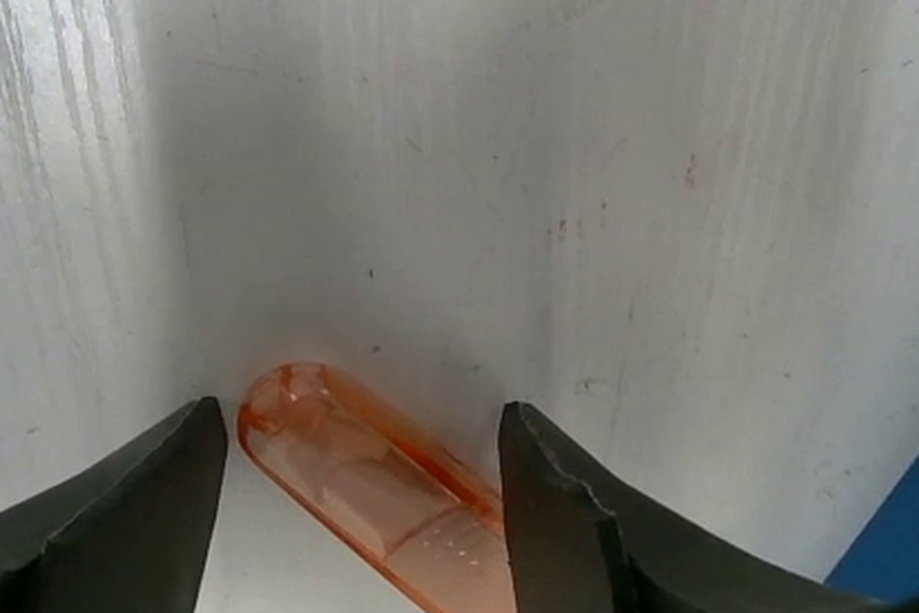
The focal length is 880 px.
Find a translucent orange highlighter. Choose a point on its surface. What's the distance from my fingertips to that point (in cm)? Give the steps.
Where the fingertips would meet: pixel (358, 418), depth ≈ 14.9 cm
Translucent orange highlighter: pixel (366, 473), depth ≈ 14.8 cm
Ahead = object depth - fingertip depth = 14.8 - 14.9 = -0.1 cm
Right of the fingertips ≈ 0.1 cm
Down from the fingertips ≈ 0.9 cm
Total distance = √(ahead² + right² + down²) = √((-0.1)² + 0.1² + 0.9²) = 0.9 cm
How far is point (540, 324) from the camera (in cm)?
14.5
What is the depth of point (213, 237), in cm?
13.3
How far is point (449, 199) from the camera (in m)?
0.133
